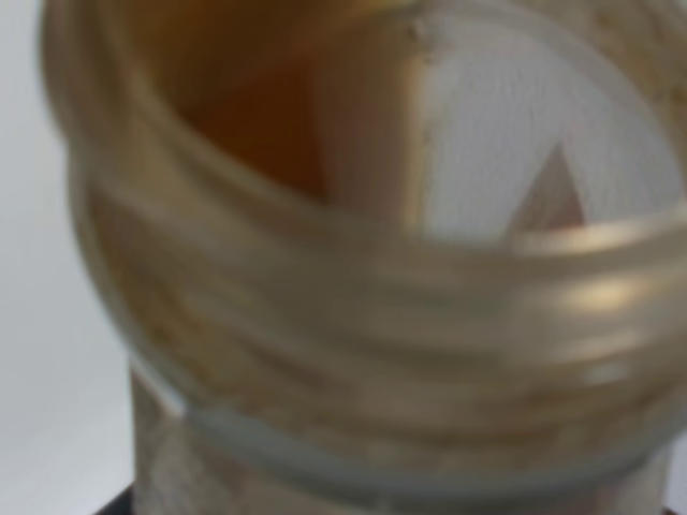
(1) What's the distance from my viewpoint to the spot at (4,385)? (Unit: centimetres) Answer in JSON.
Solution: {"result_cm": 27.6}
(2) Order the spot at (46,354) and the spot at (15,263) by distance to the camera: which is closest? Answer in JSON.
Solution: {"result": "spot at (15,263)"}
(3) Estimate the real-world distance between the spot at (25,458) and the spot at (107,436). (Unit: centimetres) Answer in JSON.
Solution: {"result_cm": 6.8}
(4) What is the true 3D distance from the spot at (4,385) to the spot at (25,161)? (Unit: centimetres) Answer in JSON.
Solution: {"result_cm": 10.0}
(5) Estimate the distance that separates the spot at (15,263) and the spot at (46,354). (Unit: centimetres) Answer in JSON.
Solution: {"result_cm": 5.8}
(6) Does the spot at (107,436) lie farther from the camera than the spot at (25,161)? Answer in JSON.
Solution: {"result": true}
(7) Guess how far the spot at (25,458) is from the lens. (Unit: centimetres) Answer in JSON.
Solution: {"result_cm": 30.9}
